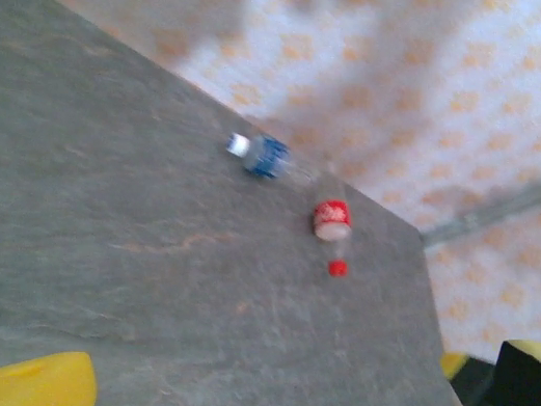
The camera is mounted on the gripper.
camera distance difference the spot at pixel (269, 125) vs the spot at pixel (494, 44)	0.15 meters
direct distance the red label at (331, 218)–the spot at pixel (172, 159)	0.28 meters
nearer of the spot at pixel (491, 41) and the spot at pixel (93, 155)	the spot at pixel (93, 155)
